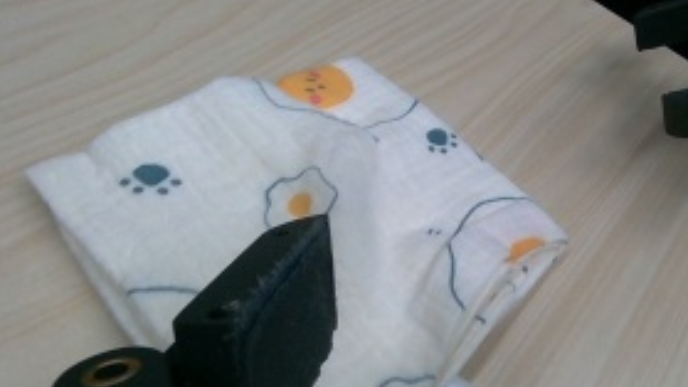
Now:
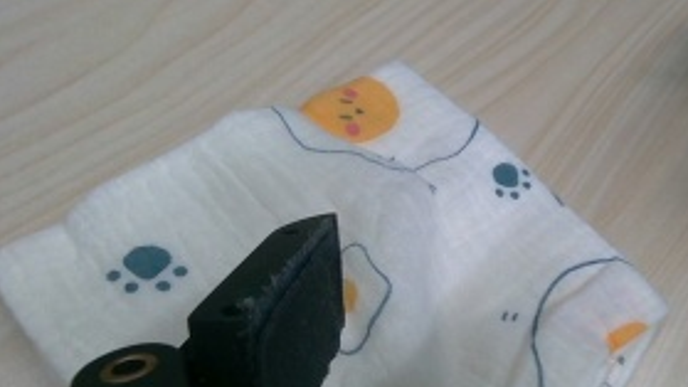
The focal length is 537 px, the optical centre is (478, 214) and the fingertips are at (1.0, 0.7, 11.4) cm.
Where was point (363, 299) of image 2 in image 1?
[316, 203]
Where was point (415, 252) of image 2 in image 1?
[359, 175]
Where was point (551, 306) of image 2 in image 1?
[467, 225]
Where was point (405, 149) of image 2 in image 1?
[357, 114]
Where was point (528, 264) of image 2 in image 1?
[452, 197]
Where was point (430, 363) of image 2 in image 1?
[369, 254]
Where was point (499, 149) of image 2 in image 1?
[432, 118]
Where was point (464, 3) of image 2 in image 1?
[414, 21]
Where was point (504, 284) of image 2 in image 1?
[431, 210]
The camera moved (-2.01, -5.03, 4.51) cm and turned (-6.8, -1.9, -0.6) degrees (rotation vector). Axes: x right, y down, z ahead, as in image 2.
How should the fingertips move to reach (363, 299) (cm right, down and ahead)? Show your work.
In image 1: (316, 203)
Lens distortion: small
Without the rotation = (316, 203) rotated by (6.8, 1.9, 0.6) degrees = (334, 138)
Parallax in y = 138 - 299 = -161 px
Pixels from centre = 138 - 214 = -76 px
Depth = (focal length * move down - pixels from centre * move ahead) / parallax = (537 * (-5.03) - (-76) * 4.51) / (-161) = (-2701.11 - (-342.76)) / (-161) = -2358.35 / (-161) = 14.6 cm
Right of the camera = (x - centre x) * depth / focal length = (363 - 478) * 14.6 / 537 = -3.1 cm
Down from the camera = (y - centre y) * depth / focal length = (299 - 214) * 14.6 / 537 = 2.3 cm
Offset = (right, down, depth) - fingertips = (-3.1, 2.3, 14.6) - (1.0, 0.7, 11.4) = (-4.1, 1.6, 3.2) cm
Is that point where the fingertips would close? no
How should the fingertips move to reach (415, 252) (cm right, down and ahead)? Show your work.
In image 1: (359, 175)
Lens distortion: small
Without the rotation = (359, 175) rotated by (6.8, 1.9, 0.6) degrees = (377, 109)
Parallax in y = 109 - 252 = -143 px
Pixels from centre = 109 - 214 = -105 px
Depth = (focal length * move down - pixels from centre * move ahead) / parallax = (537 * (-5.03) - (-105) * 4.51) / (-143) = (-2701.11 - (-473.55)) / (-143) = -2227.56 / (-143) = 15.6 cm
Right of the camera = (x - centre x) * depth / focal length = (415 - 478) * 15.6 / 537 = -1.8 cm
Down from the camera = (y - centre y) * depth / focal length = (252 - 214) * 15.6 / 537 = 1.1 cm
Offset = (right, down, depth) - fingertips = (-1.8, 1.1, 15.6) - (1.0, 0.7, 11.4) = (-2.8, 0.4, 4.2) cm
Is that point where the fingertips would close? no
